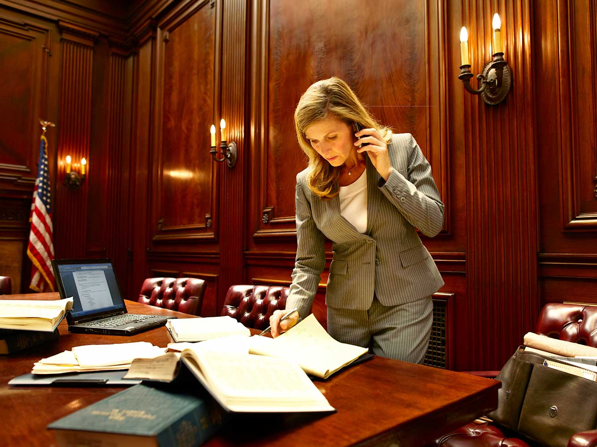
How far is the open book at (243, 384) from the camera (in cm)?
73.5
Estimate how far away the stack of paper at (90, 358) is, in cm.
106.2
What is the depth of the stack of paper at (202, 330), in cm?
148.2
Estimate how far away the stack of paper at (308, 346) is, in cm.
113.5
